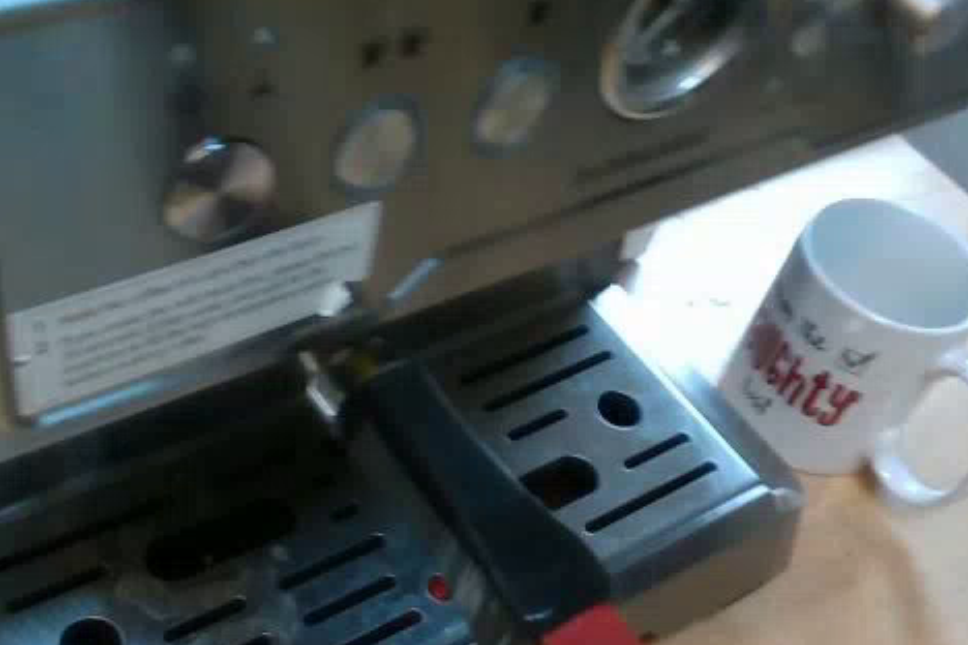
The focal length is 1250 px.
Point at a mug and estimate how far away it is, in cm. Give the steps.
Pixel: (861, 333)
Endpoints: (824, 473), (961, 232)
Size in pixels = sqrt((961 - 824)^2 + (473 - 232)^2) = 277 px
Actual size: about 11.5 cm
Distance from the camera = focal length * actual size / size in pixels = 1250 * 11.5 / 277 = 51.9 cm
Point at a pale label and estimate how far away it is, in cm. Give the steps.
Pixel: (189, 313)
Endpoints: (14, 368), (374, 258)
Size in pixels = sqrt((374 - 14)^2 + (368 - 258)^2) = 376 px
Actual size: about 6.9 cm
Distance from the camera = focal length * actual size / size in pixels = 1250 * 6.9 / 376 = 22.9 cm
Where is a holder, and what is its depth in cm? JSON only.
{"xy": [478, 501], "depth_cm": 26.6}
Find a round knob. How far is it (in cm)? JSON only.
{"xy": [220, 182], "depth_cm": 19.8}
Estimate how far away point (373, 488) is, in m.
0.441
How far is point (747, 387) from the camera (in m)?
0.553
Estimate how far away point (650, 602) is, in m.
0.453
